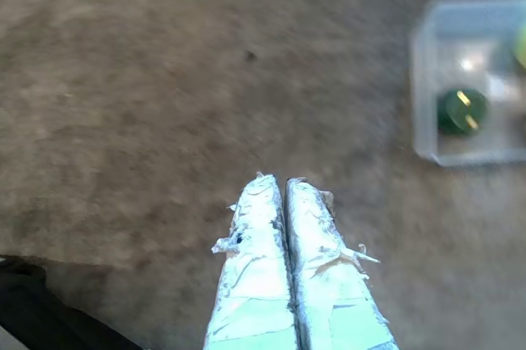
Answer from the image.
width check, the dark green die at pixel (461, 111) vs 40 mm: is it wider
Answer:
Yes.
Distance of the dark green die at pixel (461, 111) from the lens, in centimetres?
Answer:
The dark green die at pixel (461, 111) sits about 47.6 cm away.
